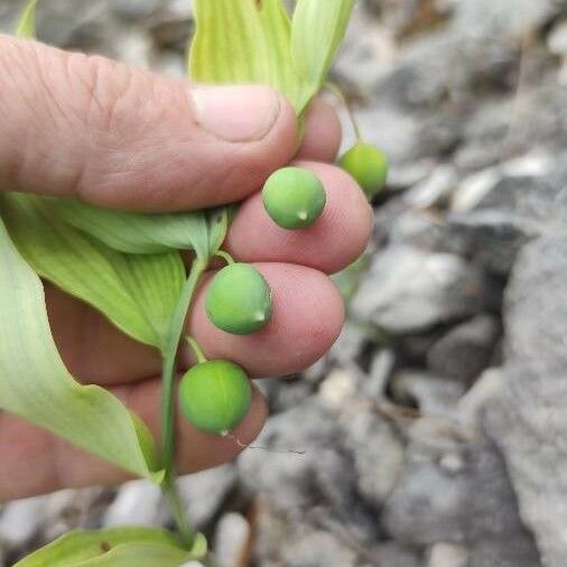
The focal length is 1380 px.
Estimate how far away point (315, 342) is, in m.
0.23
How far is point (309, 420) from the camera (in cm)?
29.3
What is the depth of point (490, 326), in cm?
28.8
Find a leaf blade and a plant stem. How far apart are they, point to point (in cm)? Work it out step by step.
Leaf blade: pixel (136, 228), depth ~ 23.5 cm
Plant stem: pixel (170, 401), depth ~ 23.2 cm
Offset across the image ~ 3.0 cm
Depth offset = 23.5 - 23.2 = 0.3 cm
Distance = sqrt(offset across the image**2 + depth offset**2) = sqrt(3.0**2 + 0.3**2) = 3.0 cm
